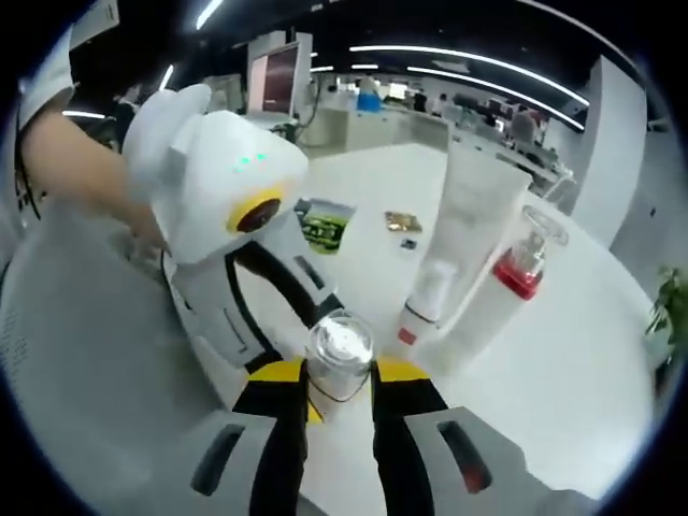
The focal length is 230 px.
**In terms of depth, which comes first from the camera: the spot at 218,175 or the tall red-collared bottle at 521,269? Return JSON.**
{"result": "spot at 218,175"}

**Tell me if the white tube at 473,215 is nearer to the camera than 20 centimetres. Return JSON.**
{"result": true}

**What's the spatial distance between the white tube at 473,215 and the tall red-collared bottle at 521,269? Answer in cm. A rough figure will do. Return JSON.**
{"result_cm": 5}

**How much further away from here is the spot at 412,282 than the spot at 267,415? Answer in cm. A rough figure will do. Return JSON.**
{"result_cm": 23}

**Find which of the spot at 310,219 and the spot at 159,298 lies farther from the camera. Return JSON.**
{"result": "spot at 310,219"}

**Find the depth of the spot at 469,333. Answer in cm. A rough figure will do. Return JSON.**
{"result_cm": 15}

